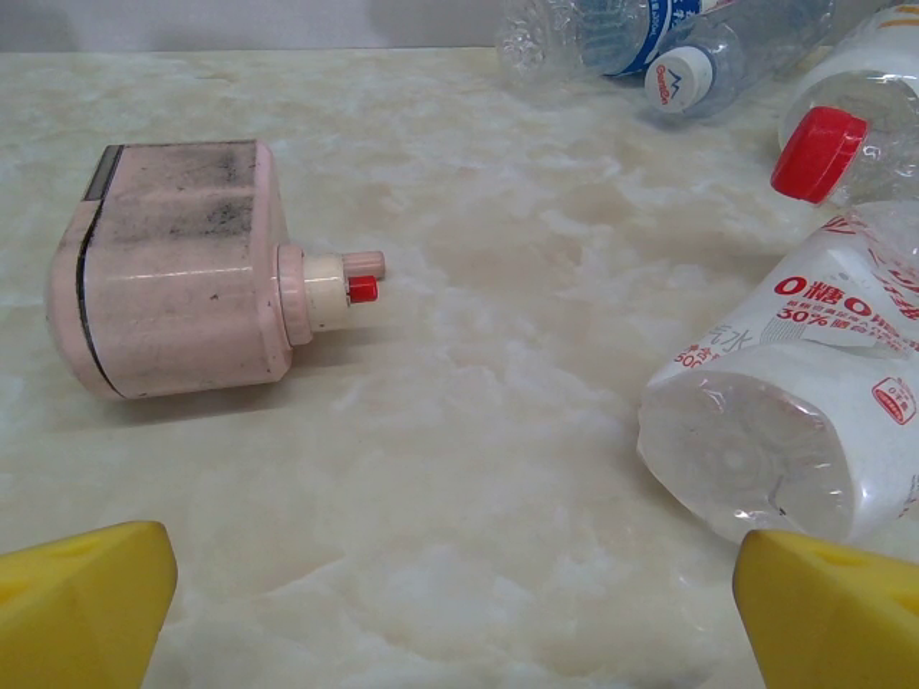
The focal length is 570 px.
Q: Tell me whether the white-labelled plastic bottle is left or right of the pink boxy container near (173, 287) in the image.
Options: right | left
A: right
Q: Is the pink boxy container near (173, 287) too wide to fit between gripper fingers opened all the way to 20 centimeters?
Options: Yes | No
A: No
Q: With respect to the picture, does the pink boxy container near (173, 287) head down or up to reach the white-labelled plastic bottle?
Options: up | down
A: down
